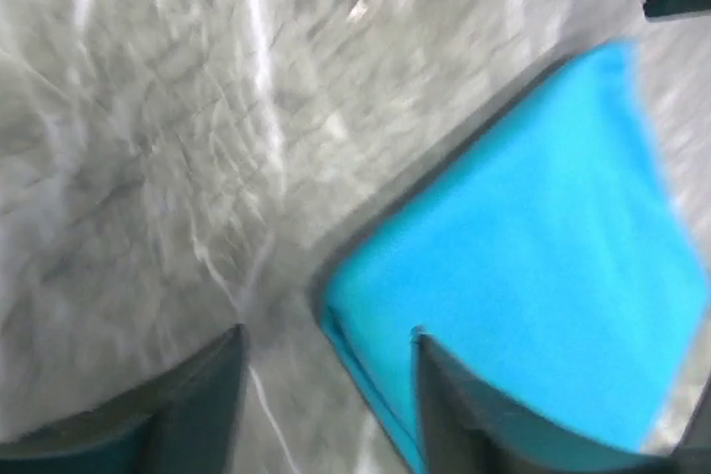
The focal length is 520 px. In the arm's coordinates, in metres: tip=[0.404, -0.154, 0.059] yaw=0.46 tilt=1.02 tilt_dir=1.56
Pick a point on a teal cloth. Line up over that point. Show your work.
Teal cloth: at (545, 257)
Where the gripper would land: (261, 329)
Error right in the picture ≈ 0.142 m
Error up in the picture ≈ 0.030 m
Picture right, in the arm's axes = (cos(yaw), sin(yaw)) = (cos(0.46), sin(0.46)) = (0.896, 0.444)
Picture up, in the arm's axes = (-sin(yaw), cos(yaw)) = (-0.444, 0.896)
Move = error right * picture right + error up * picture up = 0.142 * (0.896, 0.444) + 0.030 * (-0.444, 0.896) = (0.114, 0.090) m
Target = tip + move = (0.404, -0.154) + (0.114, 0.090) = (0.518, -0.064) m
Length of the move = sqrt(0.114^2 + 0.090^2) = 0.145 m
Lined up already (within 0.02 m)? 0.145 >= 0.02, so no
